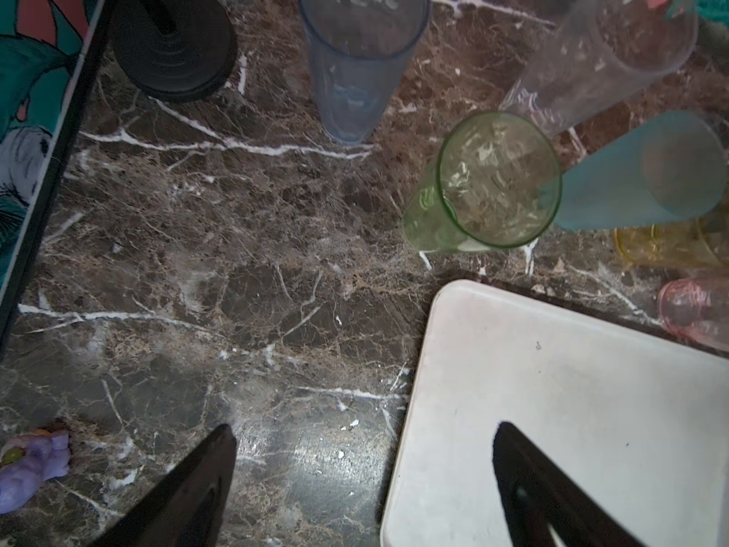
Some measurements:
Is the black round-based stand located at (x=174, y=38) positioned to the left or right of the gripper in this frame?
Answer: left
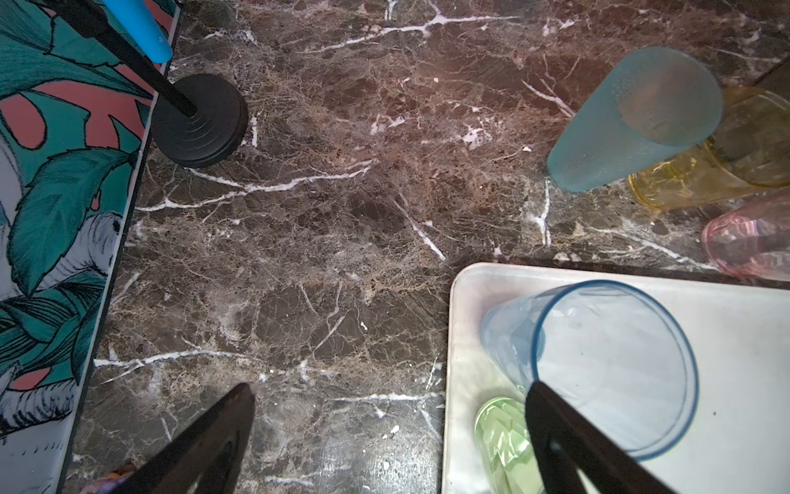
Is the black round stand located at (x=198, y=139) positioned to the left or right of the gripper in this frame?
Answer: left
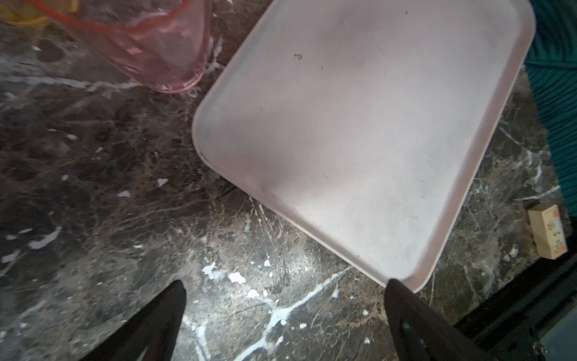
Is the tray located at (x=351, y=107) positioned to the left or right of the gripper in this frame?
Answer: right
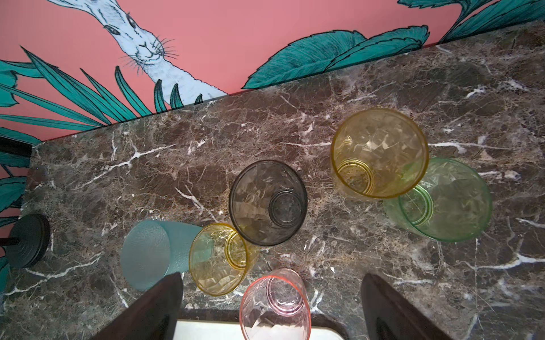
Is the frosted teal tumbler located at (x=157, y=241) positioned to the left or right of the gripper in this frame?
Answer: left
